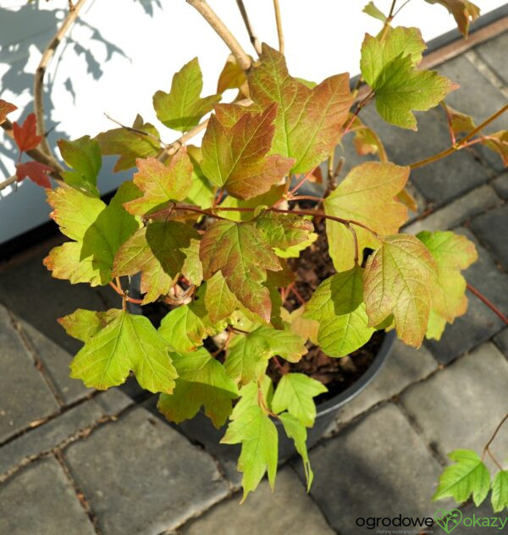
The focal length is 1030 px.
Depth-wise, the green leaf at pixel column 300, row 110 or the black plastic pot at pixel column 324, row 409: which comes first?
the green leaf

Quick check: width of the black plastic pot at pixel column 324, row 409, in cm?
21.2 cm

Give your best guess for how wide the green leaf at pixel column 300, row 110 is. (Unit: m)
0.081 m

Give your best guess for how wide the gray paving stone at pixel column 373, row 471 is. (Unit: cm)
11.9 cm

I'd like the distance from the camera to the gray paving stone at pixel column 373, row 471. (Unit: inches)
39.3 in

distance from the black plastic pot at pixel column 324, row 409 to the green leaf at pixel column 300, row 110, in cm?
30.6 cm

